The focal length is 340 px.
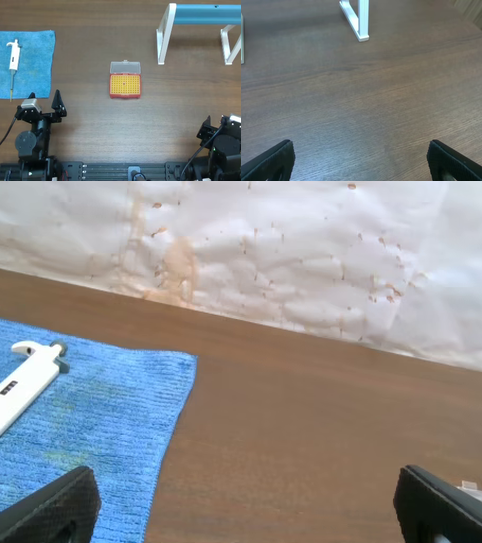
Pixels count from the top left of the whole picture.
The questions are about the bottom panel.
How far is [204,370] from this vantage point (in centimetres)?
45.4

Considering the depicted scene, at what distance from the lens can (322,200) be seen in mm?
536

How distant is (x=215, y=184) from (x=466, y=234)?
41.1cm

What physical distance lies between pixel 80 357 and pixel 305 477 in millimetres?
294

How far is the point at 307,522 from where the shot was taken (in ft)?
0.951

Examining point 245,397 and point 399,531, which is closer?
point 399,531

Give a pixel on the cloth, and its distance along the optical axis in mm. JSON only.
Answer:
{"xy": [108, 433], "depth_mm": 324}

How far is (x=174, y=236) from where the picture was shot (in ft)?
1.857

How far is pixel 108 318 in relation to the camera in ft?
1.707

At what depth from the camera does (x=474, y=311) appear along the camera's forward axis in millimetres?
609

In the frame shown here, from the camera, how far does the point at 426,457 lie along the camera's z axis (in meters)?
0.399

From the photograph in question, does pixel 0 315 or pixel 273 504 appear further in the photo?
pixel 0 315

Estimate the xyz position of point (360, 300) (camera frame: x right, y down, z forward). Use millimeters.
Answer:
(211, -108, 604)

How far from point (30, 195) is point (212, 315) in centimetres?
34.7

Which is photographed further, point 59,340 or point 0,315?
point 0,315

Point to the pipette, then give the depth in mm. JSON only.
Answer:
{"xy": [11, 393], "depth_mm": 311}

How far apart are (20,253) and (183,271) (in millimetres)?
282

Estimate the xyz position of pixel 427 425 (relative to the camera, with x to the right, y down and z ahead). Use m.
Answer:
(0.249, 0.085, 0.458)

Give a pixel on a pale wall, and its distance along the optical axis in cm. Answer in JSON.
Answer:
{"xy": [277, 242], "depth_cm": 56.6}

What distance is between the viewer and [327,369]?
531 millimetres
